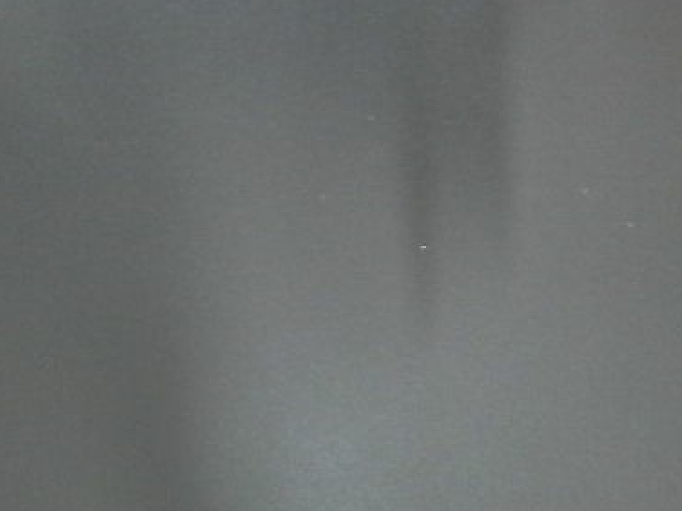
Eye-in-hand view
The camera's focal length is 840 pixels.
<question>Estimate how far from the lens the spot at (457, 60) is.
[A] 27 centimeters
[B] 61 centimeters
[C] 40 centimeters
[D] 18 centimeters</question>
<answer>A</answer>
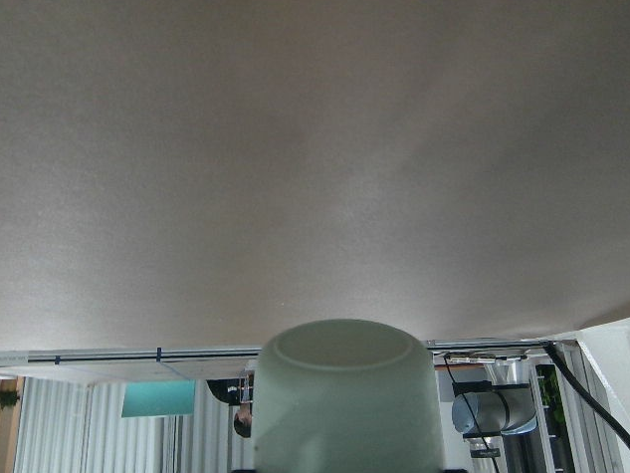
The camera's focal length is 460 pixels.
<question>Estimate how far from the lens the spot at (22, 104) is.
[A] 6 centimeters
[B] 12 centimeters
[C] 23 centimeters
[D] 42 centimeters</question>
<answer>B</answer>
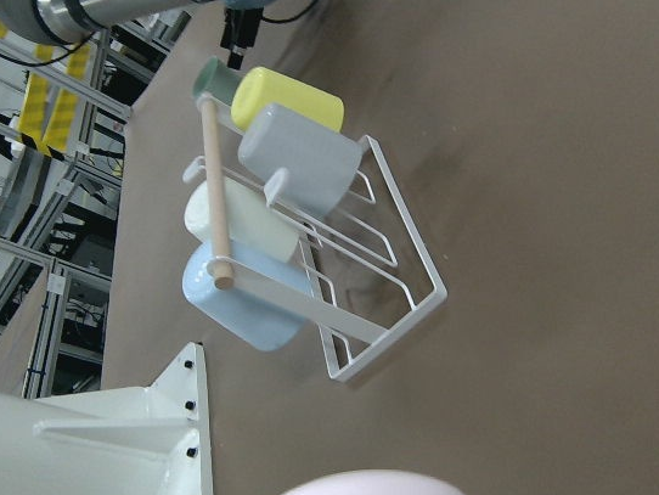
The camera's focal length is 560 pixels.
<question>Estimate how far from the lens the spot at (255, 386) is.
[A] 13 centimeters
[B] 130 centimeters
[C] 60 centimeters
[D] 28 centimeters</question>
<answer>C</answer>
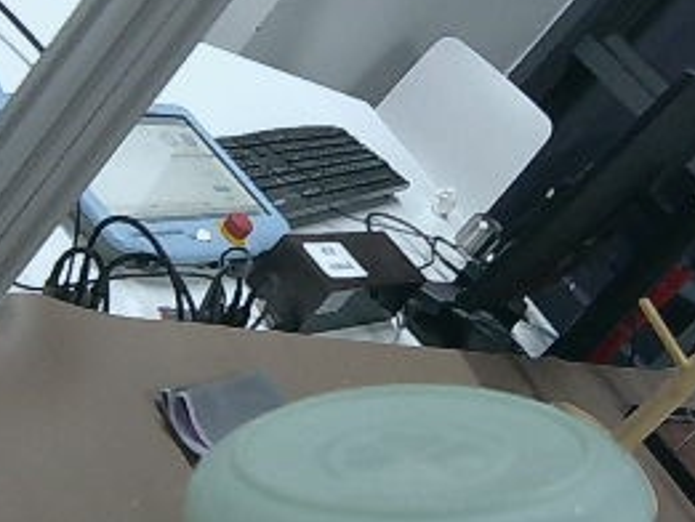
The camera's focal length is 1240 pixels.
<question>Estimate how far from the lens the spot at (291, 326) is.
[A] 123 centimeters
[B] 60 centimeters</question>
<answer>A</answer>
